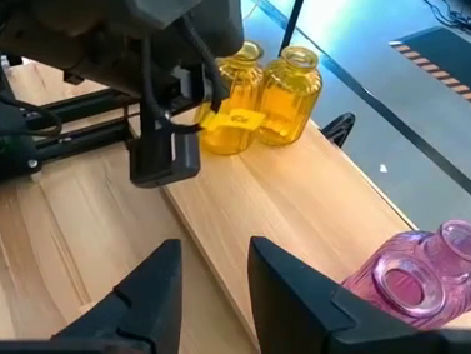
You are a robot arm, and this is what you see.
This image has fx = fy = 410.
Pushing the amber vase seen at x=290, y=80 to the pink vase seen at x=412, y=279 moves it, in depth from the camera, closer
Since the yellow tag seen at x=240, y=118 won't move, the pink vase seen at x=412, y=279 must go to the left in the image to meet it.
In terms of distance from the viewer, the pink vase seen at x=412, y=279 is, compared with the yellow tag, closer.
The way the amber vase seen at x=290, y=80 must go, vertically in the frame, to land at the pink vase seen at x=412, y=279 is down.
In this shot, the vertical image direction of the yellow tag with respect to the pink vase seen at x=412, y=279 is up.
